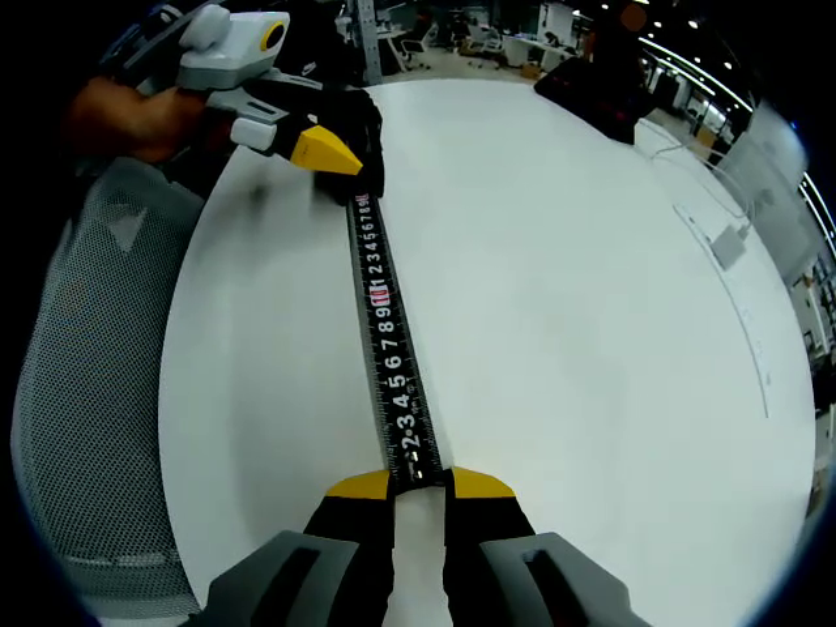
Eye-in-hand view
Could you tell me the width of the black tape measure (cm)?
2.3 centimetres
